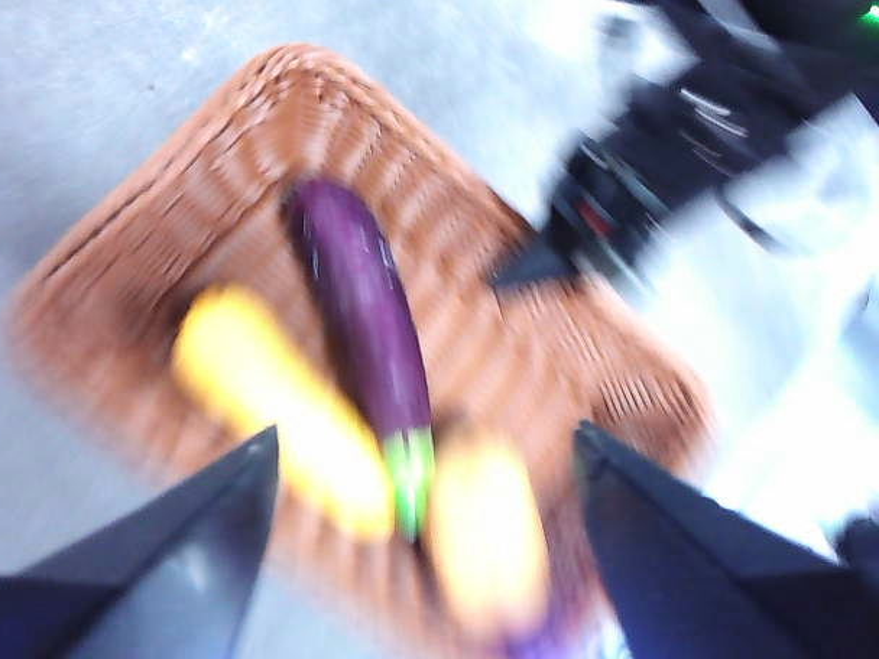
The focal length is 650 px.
the purple eggplant at 337,233 lateral offset from jaws (cm; use signs: + is right): -4.7
closer to fingertips, the yellow corn chunk at 279,388 vs the basket at 537,359: yellow corn chunk
the purple eggplant at 337,233 along-axis offset from the gripper tips (cm): 22.2
